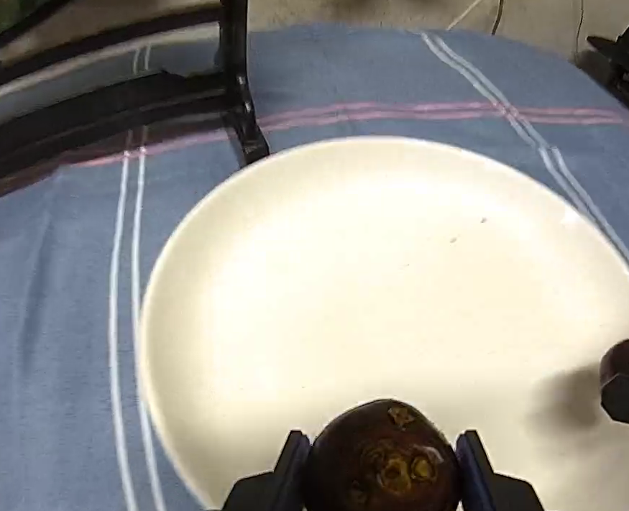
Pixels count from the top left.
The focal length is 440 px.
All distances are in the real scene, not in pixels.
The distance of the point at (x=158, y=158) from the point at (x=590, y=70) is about 1283 mm.
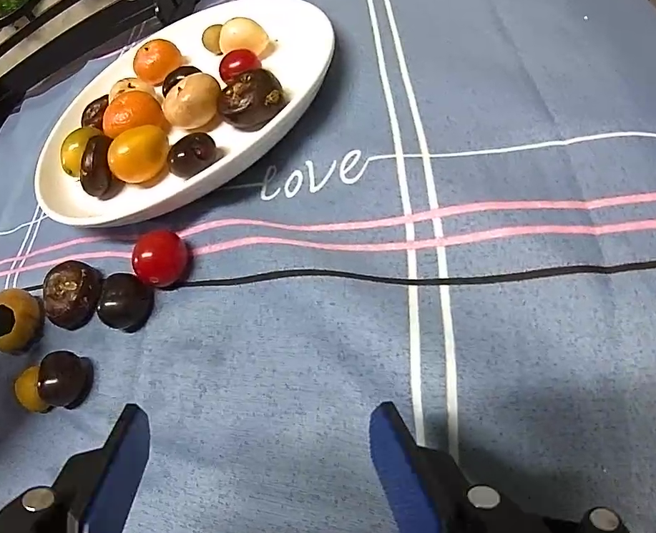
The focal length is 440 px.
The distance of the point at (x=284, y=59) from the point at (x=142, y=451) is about 295 mm.
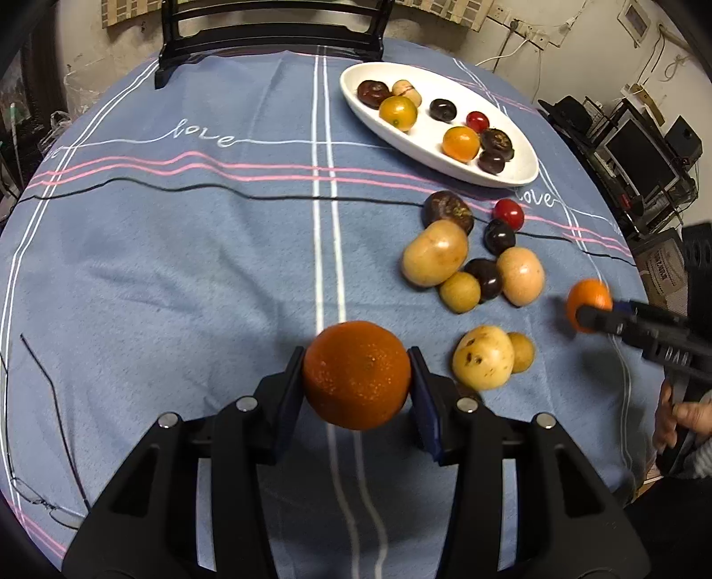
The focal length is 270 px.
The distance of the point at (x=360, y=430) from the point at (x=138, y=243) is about 173 mm.
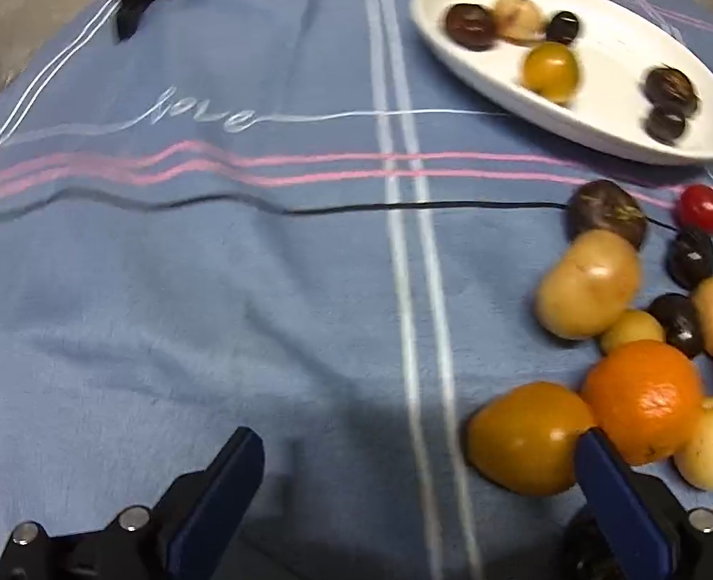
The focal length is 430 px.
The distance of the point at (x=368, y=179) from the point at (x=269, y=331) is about 89 mm.
